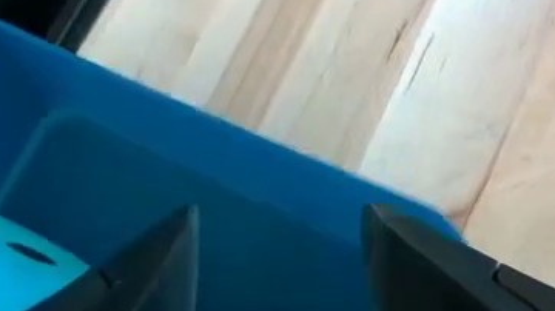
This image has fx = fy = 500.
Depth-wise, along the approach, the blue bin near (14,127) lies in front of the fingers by 11.0 cm.
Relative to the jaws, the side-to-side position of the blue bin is 10.9 cm left.
